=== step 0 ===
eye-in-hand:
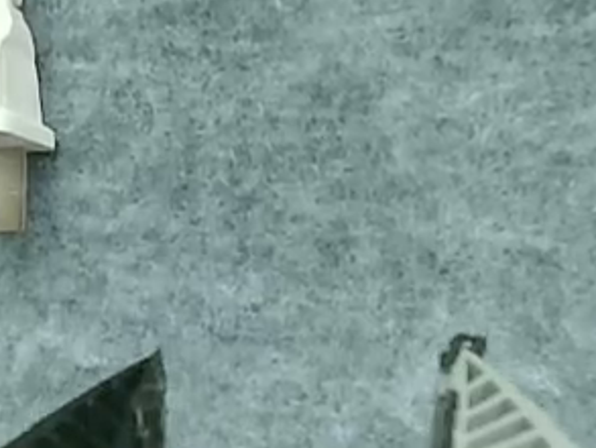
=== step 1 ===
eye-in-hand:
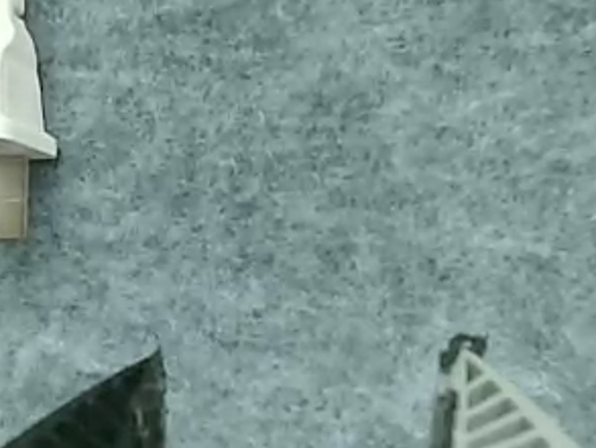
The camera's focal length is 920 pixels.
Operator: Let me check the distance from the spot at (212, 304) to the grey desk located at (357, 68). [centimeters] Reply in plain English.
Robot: The vector from the spot at (212, 304) to the grey desk located at (357, 68) has a length of 4.8 cm.
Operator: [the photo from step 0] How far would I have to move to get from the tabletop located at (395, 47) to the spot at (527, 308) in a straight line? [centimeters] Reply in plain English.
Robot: The real-world distance between the tabletop located at (395, 47) and the spot at (527, 308) is approximately 5.0 cm.
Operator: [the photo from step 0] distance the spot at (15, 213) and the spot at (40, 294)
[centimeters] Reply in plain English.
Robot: Between the spot at (15, 213) and the spot at (40, 294), the distance is 2.0 cm.
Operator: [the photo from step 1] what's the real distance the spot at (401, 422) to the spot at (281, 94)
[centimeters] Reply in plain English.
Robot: The spot at (401, 422) and the spot at (281, 94) sit about 6.2 cm from each other.
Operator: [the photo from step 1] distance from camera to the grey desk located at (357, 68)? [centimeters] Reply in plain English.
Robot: The depth at the grey desk located at (357, 68) is 16.1 cm.
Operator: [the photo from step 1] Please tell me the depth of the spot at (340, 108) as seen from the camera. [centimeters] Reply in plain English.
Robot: The camera sees the spot at (340, 108) at a depth of 16.2 cm.
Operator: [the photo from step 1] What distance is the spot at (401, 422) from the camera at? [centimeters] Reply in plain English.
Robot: The spot at (401, 422) lies at roughly 16.7 cm from the camera.
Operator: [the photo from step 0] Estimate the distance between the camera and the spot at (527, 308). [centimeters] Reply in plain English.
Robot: The estimated depth of the spot at (527, 308) from the camera is 16.5 cm.
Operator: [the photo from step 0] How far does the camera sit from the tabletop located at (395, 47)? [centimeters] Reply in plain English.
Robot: The range from the camera to the tabletop located at (395, 47) is 16.0 cm.
